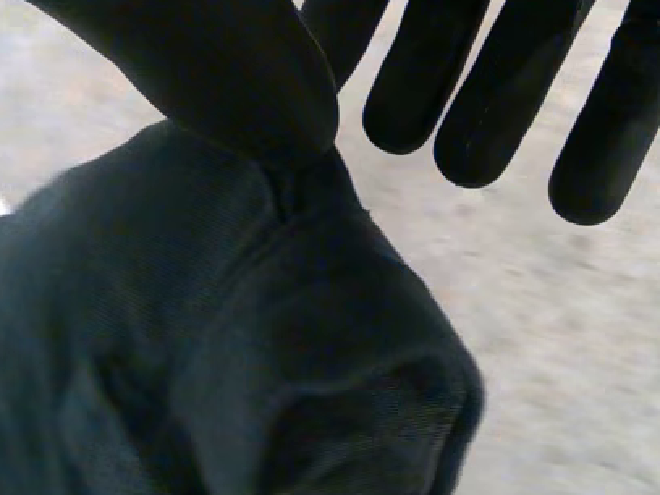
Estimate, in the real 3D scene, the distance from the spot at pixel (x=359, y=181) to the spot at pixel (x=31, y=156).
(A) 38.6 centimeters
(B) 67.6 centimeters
(A)
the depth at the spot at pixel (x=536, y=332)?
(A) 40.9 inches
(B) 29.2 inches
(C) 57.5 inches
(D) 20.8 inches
(D)
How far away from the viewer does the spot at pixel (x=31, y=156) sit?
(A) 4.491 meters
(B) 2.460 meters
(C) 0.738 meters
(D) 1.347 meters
(C)
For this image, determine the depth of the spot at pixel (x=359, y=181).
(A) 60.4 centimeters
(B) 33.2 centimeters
(A)
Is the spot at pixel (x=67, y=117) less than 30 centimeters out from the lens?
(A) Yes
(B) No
(B)
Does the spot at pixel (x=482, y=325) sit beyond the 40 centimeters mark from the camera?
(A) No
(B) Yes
(B)
